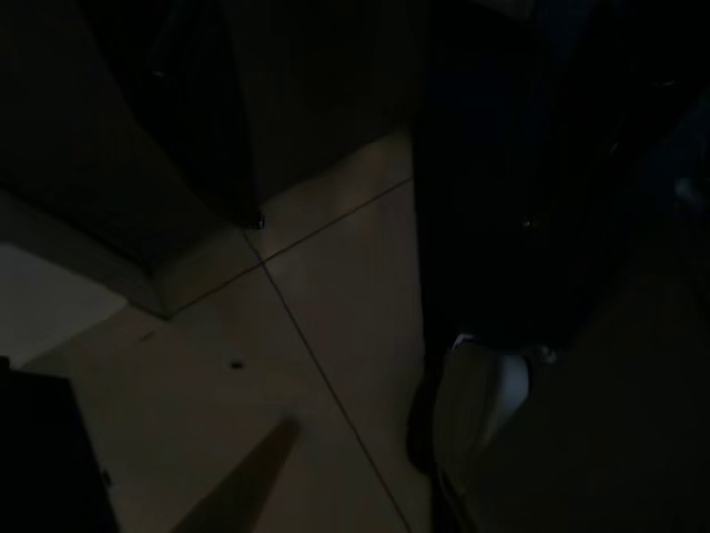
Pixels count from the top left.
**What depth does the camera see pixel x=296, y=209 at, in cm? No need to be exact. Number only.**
75

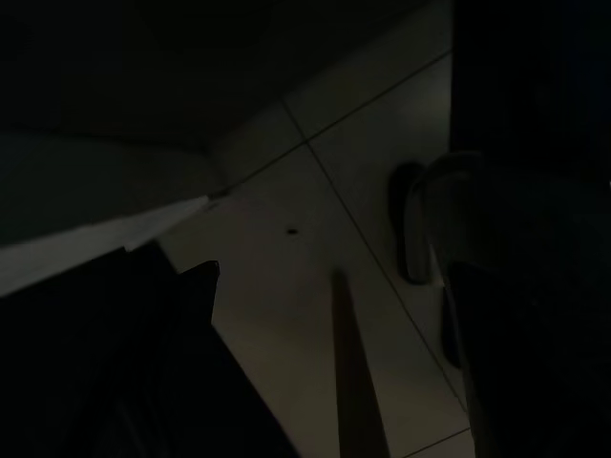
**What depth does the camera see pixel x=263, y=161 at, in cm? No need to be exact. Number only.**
62

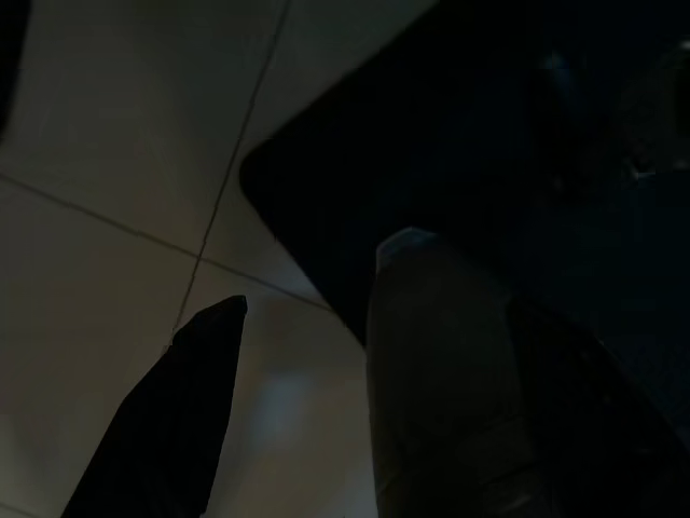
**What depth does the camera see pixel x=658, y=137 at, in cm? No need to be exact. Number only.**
30

